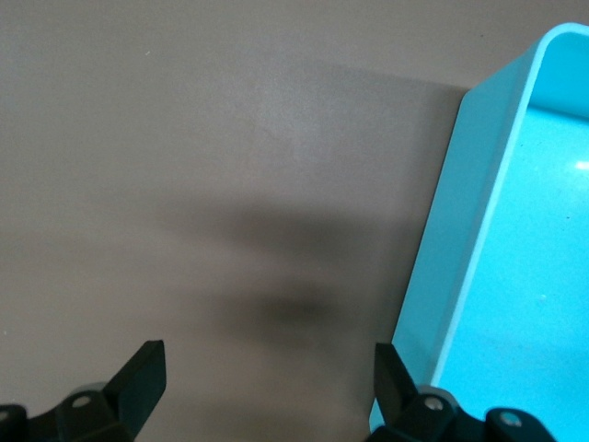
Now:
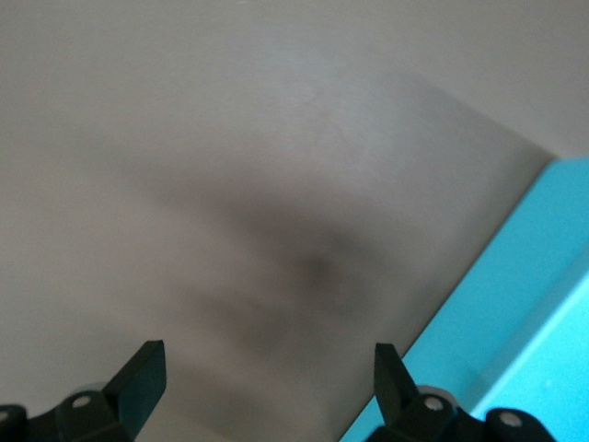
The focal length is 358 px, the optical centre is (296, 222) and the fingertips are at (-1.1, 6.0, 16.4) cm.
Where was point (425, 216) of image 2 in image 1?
[371, 181]
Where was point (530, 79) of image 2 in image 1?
[416, 30]
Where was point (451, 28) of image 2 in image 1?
[331, 11]
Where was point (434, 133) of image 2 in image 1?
[351, 106]
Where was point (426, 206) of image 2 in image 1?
[368, 171]
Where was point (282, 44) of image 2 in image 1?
[193, 76]
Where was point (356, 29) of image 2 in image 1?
[251, 41]
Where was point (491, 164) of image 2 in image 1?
[412, 114]
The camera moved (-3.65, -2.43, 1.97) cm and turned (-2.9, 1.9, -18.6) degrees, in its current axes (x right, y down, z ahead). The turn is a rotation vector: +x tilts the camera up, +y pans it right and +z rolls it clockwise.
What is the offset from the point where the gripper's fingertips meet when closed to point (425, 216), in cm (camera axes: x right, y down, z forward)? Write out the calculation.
Match in image 1: (371, 181)
Lens distortion: small
With the camera's turn undone = (371, 181) rotated by (2.9, -1.9, 18.6) degrees = (371, 187)
Parallax in x = 371 - 425 = -54 px
Pixels from centre = 371 - 296 = 75 px
Depth = (focal length × move right - pixels from centre × move ahead) / parallax = (358 × (-3.65) - 75 × 1.97) / (-54) = (-1306.7 - 147.75) / (-54) = -1454.45 / (-54) = 26.9 cm
Right of the camera = (x - centre x) × depth / focal length = (425 - 296) × 26.9 / 358 = 9.7 cm
Down from the camera = (y - centre y) × depth / focal length = (216 - 222) × 26.9 / 358 = -0.5 cm
From the fingertips = (right, down, depth) - fingertips = (9.7, -0.5, 26.9) - (-1.1, 6.0, 16.4) = (10.8, -6.5, 10.5) cm
Between the fingers? no
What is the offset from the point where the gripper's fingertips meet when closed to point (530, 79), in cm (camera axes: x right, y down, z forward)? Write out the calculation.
Match in image 1: (416, 30)
Lens distortion: small
With the camera's turn undone = (416, 30) rotated by (2.9, -1.9, 18.6) degrees = (464, 57)
Parallax in x = 464 - 530 = -66 px
Pixels from centre = 464 - 296 = 168 px
Depth = (focal length × move right - pixels from centre × move ahead) / parallax = (358 × (-3.65) - 168 × 1.97) / (-66) = (-1306.7 - 330.96) / (-66) = -1637.66 / (-66) = 24.8 cm
Right of the camera ≈ 16.4 cm
Down from the camera ≈ -10.0 cm
From the fingertips = (right, down, depth) - fingertips = (16.4, -10.0, 24.8) - (-1.1, 6.0, 16.4) = (17.5, -16.0, 8.4) cm
Between the fingers? no
